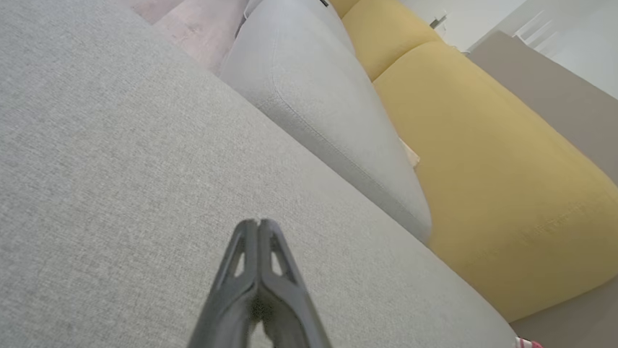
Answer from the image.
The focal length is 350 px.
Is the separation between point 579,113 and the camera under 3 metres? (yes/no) yes
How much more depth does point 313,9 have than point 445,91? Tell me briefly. 0.25 metres, approximately.
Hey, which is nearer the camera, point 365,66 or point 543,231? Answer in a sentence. That would be point 543,231.
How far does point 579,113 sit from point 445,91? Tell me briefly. About 0.41 metres apart.
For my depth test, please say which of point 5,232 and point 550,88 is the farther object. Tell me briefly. Point 550,88, I'd say.
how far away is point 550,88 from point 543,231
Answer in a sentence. I'd say 0.84 metres.
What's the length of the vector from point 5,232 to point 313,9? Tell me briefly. About 1.59 metres apart.
